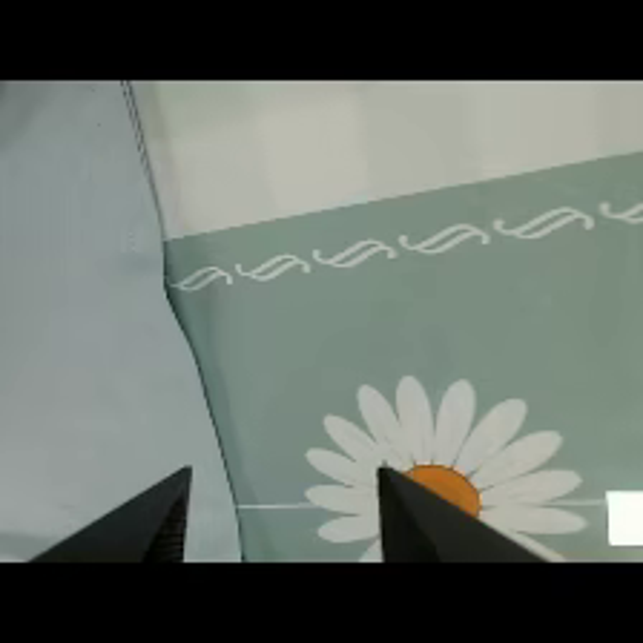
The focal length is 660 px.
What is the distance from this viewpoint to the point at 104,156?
11.34 inches

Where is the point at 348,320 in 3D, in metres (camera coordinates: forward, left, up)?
(0.288, -0.030, 0.016)

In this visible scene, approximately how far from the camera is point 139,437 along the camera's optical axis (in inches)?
13.78

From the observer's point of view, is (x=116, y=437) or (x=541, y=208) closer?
(x=541, y=208)

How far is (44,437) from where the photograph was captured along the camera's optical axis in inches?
14.56

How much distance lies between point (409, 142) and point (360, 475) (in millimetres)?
156

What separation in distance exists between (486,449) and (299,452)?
8.8 cm

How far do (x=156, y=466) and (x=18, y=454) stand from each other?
0.088 m

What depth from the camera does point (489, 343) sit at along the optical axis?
0.274m

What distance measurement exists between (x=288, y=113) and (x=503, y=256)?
0.102 metres

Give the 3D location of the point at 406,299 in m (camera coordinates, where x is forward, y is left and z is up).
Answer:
(0.277, -0.053, 0.024)

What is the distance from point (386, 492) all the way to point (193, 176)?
0.164 m

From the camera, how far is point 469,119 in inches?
9.55

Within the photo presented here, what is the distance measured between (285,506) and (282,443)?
3.9cm

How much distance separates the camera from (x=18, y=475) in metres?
0.388

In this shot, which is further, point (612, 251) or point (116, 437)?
point (116, 437)

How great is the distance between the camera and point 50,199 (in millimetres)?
304

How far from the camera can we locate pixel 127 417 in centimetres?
34.6

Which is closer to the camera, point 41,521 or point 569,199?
point 569,199

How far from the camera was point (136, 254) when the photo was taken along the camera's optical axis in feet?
0.996

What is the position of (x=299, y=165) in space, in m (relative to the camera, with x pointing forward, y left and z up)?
(0.266, -0.008, 0.078)
